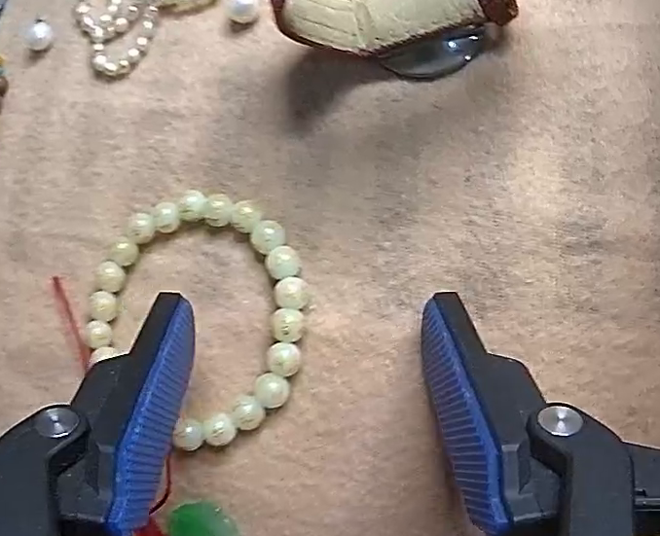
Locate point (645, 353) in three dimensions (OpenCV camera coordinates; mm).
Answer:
(68, 21, 117)

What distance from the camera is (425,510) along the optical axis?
0.408 ft

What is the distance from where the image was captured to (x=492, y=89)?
0.435 ft

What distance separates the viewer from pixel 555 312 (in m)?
0.123

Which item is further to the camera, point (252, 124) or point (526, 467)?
point (252, 124)

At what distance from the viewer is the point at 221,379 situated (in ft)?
0.454

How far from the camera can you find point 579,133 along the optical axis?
126 millimetres

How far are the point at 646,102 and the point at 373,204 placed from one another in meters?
0.070

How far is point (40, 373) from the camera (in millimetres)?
149

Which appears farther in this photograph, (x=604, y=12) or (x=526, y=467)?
(x=604, y=12)

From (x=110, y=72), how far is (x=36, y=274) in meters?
0.061

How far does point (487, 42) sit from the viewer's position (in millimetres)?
134

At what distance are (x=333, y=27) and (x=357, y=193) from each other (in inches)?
1.56

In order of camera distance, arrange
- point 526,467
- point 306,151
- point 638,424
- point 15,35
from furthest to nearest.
point 15,35 > point 306,151 > point 638,424 > point 526,467

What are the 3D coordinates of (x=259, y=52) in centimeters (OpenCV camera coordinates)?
(-1.8, -5.6, 14.7)

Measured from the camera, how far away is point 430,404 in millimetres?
127

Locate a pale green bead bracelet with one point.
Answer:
[214, 313]

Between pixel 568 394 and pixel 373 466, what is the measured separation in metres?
0.045
